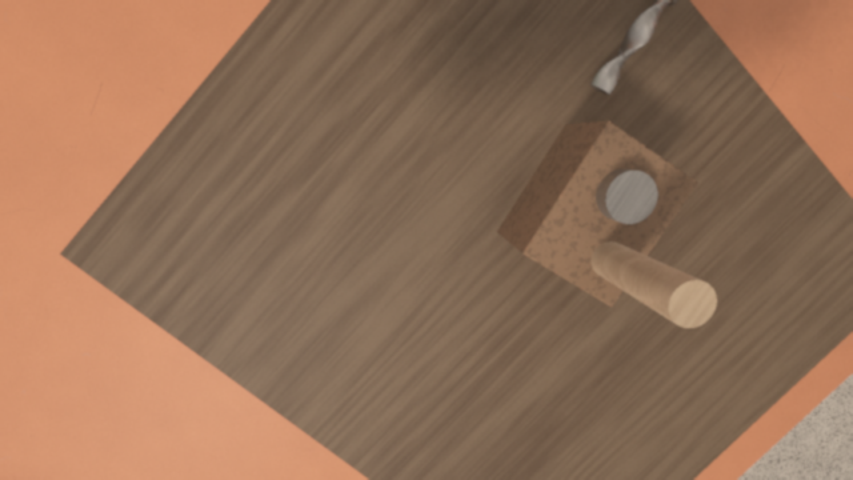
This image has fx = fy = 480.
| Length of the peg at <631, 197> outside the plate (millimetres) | 9 mm |
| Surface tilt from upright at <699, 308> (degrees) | 90° |
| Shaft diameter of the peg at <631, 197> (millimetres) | 20 mm |
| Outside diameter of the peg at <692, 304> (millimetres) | 15 mm |
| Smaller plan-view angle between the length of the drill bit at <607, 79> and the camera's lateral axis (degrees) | 55° |
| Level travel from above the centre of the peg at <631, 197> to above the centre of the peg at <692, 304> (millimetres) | 26 mm |
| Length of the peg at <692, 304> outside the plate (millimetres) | 54 mm |
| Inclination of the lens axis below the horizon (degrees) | 77° |
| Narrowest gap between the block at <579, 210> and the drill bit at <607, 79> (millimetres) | 20 mm |
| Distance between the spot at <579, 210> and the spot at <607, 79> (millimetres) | 71 mm |
